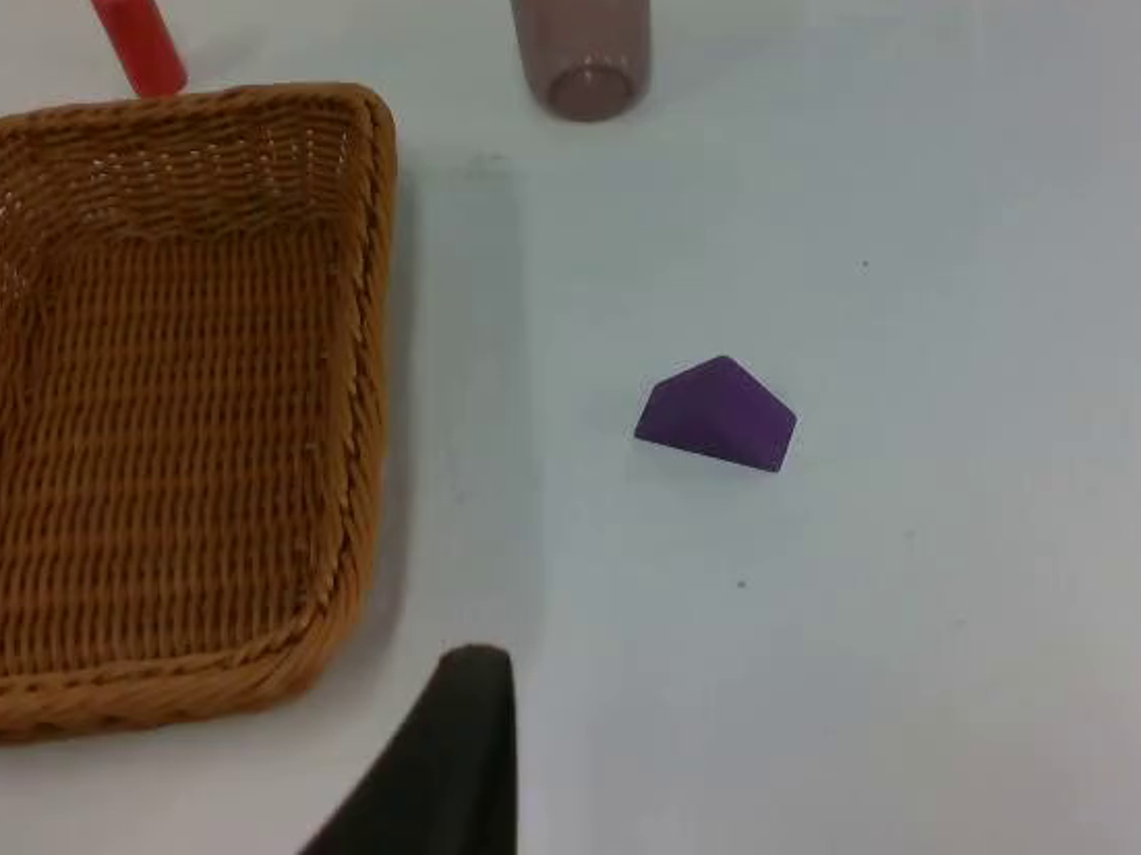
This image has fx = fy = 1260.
How long is the block please?
Around 56 mm
How wide does the block measure?
Around 39 mm
Estimate the real-world distance between the basket at (355, 379) and the block at (715, 413).
Around 131 mm
